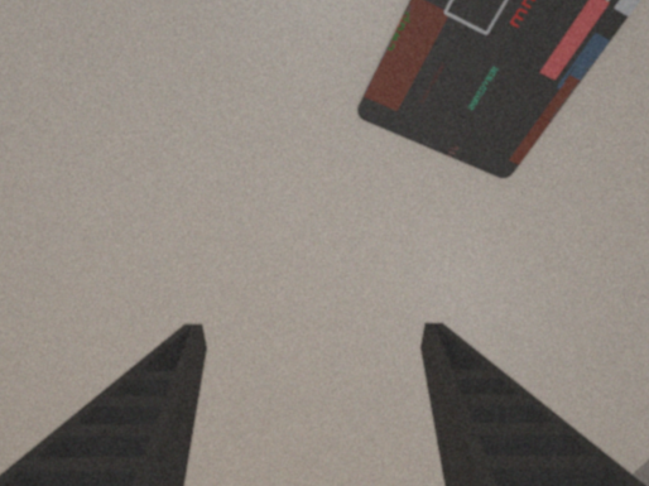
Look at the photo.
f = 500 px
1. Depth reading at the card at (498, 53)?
It's about 13.6 cm away.
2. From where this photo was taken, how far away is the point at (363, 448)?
Somewhere near 23.9 cm.
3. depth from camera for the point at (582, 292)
Close to 18.8 cm.
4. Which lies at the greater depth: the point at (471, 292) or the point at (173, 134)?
I'd go with the point at (471, 292).
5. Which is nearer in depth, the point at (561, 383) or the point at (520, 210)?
The point at (520, 210), it seems.
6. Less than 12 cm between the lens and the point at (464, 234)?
No
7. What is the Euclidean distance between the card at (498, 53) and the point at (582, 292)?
roughly 10.0 cm
